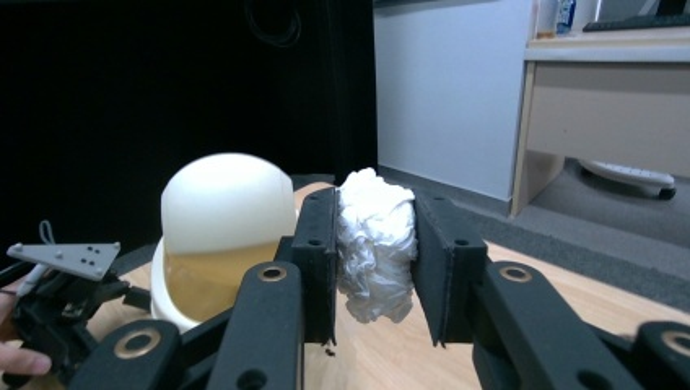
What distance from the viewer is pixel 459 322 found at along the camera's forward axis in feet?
0.255

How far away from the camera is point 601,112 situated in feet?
3.901

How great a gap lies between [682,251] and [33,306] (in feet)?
5.809

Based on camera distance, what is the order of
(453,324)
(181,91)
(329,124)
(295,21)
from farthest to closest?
1. (329,124)
2. (295,21)
3. (181,91)
4. (453,324)

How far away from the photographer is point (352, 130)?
1.714 m

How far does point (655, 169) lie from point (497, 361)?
4.846 feet

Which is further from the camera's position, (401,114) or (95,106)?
(401,114)

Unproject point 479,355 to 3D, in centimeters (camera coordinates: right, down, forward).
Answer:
(2.7, 3.3, 7.2)

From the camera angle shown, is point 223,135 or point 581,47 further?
point 223,135

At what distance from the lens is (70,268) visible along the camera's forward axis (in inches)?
12.27

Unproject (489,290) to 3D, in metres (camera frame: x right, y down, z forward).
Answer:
(0.027, 0.018, 0.067)

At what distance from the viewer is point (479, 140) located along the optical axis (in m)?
1.537

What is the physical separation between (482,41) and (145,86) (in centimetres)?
126.8

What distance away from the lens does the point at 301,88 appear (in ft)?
5.458

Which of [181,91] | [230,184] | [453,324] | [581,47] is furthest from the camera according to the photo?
[181,91]

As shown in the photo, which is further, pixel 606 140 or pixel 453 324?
pixel 606 140

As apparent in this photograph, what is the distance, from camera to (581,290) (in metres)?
0.396

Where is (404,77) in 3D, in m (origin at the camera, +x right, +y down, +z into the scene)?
(0.284, -0.557, 1.673)

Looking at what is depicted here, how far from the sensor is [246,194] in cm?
23.1

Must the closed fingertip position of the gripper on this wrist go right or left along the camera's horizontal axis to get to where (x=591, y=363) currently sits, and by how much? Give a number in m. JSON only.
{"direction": "right", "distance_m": 0.025}

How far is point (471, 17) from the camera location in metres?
1.353

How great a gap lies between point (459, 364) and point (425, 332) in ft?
0.155

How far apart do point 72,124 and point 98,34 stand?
30.1 cm

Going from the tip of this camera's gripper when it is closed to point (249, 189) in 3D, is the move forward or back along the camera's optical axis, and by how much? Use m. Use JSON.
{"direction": "forward", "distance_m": 0.120}

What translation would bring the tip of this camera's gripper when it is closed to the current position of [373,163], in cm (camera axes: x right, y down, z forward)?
(13.8, -16.4, 167.5)

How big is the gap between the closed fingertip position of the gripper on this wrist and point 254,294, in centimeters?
5.7

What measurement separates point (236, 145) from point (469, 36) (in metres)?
1.083
